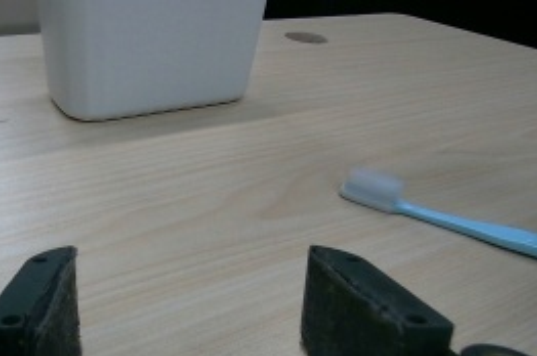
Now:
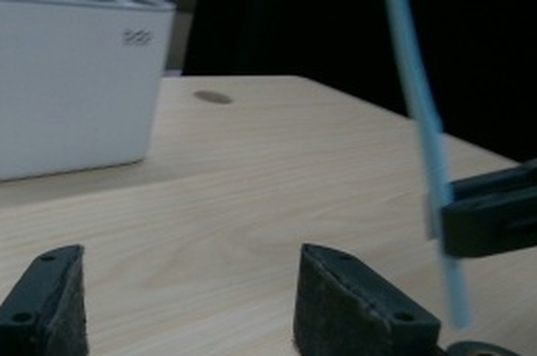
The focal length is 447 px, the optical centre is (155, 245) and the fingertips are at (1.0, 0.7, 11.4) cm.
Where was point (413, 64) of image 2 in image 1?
out of view
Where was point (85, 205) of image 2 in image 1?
[188, 142]
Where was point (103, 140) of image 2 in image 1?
[204, 76]
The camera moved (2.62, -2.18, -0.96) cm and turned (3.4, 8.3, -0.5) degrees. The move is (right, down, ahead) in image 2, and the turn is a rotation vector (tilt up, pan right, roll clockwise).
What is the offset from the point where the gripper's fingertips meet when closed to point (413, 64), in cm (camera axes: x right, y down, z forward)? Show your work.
Match in image 1: out of view, so can't triangulate
Estimated depth ≈ 16.6 cm
Right of the camera = (x - centre x) · depth / focal length = (413 - 155) · 16.6 / 447 = 9.6 cm
Down from the camera = (y - centre y) · depth / focal length = (64 - 245) · 16.6 / 447 = -6.7 cm
From the fingertips = (right, down, depth) - fingertips = (9.6, -6.7, 16.6) - (1.0, 0.7, 11.4) = (8.6, -7.4, 5.2) cm
Between the fingers? no
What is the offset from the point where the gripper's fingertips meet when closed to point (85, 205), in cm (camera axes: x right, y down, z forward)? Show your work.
Match in image 1: (188, 142)
Lens distortion: small
With the camera's turn undone = (188, 142) rotated by (-3.4, -8.3, 0.5) degrees = (124, 170)
Parallax in x = 124 - 85 = 39 px
Pixels from centre = 124 - 155 = -31 px
Depth = (focal length · move right - pixels from centre · move ahead) / parallax = (447 · 2.62 - (-31) · (-0.96)) / 39 = (1171.14 - 29.76) / 39 = 1141.38 / 39 = 29.3 cm
Right of the camera = (x - centre x) · depth / focal length = (85 - 155) · 29.3 / 447 = -4.6 cm
Down from the camera = (y - centre y) · depth / focal length = (205 - 245) · 29.3 / 447 = -2.6 cm
From the fingertips = (right, down, depth) - fingertips = (-4.6, -2.6, 29.3) - (1.0, 0.7, 11.4) = (-5.6, -3.3, 17.9) cm
Between the fingers? no
